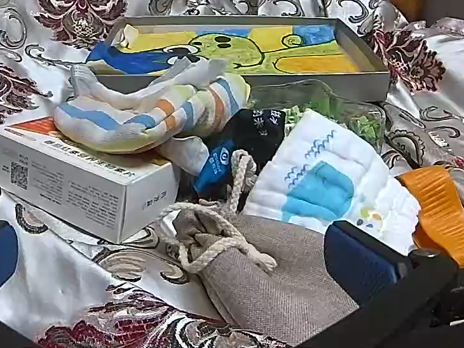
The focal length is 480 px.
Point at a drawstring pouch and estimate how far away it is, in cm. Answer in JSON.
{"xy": [267, 270], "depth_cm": 26.2}
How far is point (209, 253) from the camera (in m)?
0.253
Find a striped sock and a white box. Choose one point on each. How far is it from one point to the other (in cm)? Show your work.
Striped sock: at (153, 112), depth: about 30.7 cm
White box: at (83, 181), depth: about 30.2 cm
Gap across the image: about 6.4 cm
Depth gap = 30.7 - 30.2 = 0.5 cm
Straight-line distance = sqrt(gap across the image^2 + depth gap^2) = sqrt(6.4^2 + 0.5^2) = 6.4 cm
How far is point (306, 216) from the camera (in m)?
0.291
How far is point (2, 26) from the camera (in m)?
0.658
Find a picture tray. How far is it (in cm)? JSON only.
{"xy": [248, 54], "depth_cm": 66.6}
